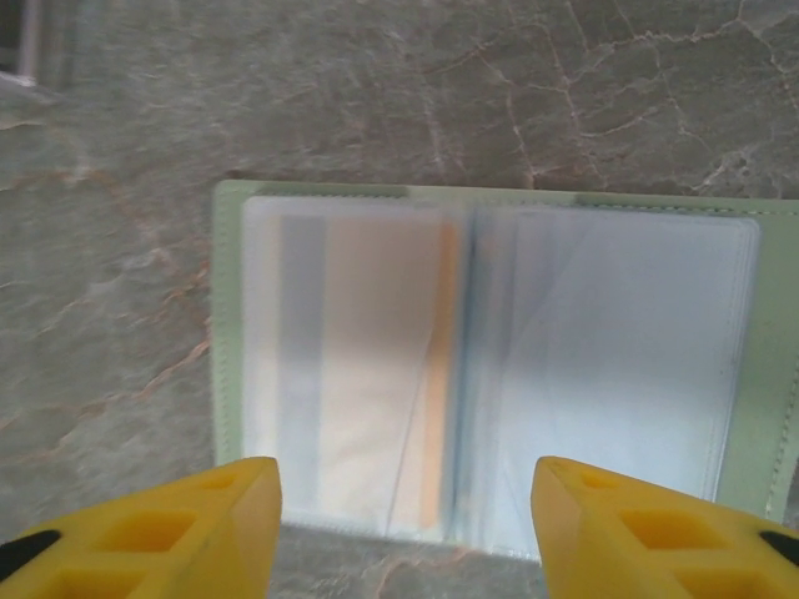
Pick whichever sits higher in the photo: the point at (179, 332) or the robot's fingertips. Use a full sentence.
In the photo, the point at (179, 332) appears higher than the robot's fingertips.
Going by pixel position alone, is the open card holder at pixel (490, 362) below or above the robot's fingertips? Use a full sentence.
In the shot, the open card holder at pixel (490, 362) is above the robot's fingertips.
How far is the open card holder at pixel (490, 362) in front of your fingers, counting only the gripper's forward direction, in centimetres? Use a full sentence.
The approach-axis offset between the TCP and the open card holder at pixel (490, 362) is 4.1 centimetres.
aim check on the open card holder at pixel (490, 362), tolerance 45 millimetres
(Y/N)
Y
